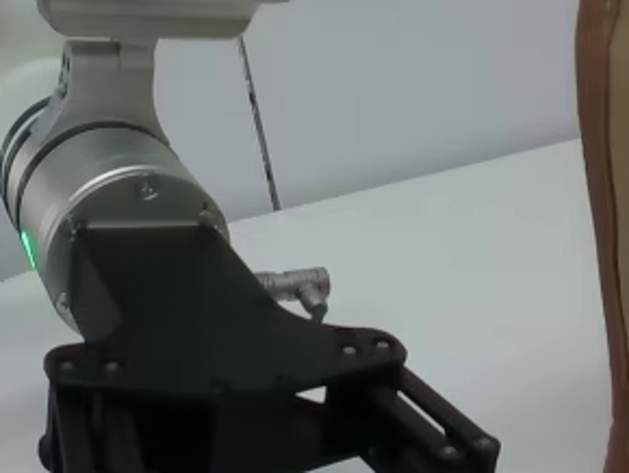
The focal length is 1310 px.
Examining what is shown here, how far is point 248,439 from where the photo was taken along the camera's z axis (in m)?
0.341

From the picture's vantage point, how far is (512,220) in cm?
73.2

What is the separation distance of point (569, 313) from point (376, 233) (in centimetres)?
17.9

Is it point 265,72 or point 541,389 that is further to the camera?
point 265,72

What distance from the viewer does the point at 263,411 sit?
340mm

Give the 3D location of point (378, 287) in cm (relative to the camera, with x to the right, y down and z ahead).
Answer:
(3.2, 2.6, 67.2)

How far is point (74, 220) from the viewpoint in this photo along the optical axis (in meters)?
0.413

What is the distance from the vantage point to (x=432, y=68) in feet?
2.752

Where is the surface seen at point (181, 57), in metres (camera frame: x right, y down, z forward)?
(-0.083, -0.111, 0.806)

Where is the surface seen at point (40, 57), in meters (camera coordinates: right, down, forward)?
(-0.115, -0.075, 0.541)

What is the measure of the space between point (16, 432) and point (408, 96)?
36.8 centimetres

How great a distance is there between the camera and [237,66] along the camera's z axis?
2.675 ft

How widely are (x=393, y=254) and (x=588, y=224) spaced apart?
0.337 feet

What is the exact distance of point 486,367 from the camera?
1.837ft

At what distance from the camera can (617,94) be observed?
0.337m

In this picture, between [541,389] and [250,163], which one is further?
[250,163]

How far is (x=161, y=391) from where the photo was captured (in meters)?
0.330

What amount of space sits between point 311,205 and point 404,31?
0.409 feet

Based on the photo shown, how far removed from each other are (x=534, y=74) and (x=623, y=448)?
0.518 metres

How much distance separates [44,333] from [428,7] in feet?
1.047
